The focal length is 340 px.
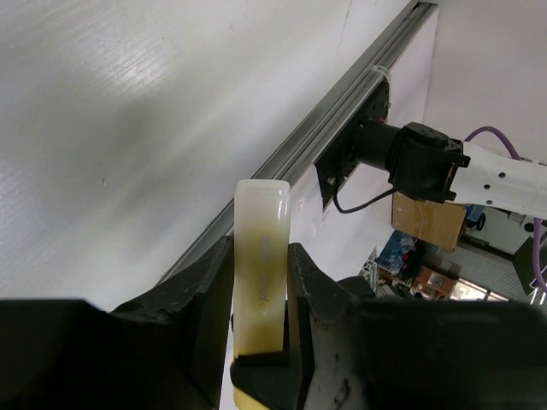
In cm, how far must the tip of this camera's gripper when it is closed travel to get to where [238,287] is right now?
2.1

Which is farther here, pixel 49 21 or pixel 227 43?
pixel 227 43

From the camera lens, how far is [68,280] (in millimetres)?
223

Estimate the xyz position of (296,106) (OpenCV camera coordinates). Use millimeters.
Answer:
(24, -108, 356)

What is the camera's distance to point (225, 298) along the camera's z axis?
117 millimetres

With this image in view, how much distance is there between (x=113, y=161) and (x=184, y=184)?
0.066m

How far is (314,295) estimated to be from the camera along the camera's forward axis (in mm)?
83

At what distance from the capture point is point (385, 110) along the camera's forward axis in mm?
540

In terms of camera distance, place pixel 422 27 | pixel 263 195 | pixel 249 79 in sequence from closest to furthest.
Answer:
pixel 263 195 < pixel 249 79 < pixel 422 27

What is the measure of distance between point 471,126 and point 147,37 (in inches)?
27.77

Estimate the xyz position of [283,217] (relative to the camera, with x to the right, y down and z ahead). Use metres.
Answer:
(0.004, 0.004, 0.152)

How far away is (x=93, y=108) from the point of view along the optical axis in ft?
0.632

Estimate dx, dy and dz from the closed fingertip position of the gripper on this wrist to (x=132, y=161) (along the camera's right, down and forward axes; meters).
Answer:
(-0.089, -0.048, 0.077)

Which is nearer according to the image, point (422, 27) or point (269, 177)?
point (269, 177)

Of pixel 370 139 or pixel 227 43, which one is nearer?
pixel 227 43

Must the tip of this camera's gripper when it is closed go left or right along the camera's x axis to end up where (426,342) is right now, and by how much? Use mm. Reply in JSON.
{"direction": "right", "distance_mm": 20}

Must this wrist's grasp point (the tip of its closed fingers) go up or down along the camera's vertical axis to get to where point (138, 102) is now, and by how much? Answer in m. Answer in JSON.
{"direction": "up", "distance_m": 0.084}

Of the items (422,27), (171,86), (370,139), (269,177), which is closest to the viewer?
(171,86)

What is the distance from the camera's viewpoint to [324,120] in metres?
0.416

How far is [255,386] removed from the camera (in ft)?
0.468

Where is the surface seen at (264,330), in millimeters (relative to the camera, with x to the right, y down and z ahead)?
(-4, 56, 154)

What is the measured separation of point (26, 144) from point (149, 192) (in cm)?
8.7

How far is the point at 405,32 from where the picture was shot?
518mm

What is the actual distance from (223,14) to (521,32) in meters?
0.537

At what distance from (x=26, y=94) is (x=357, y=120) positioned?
393 mm

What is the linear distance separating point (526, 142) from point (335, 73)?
495mm

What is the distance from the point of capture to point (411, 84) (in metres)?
0.609
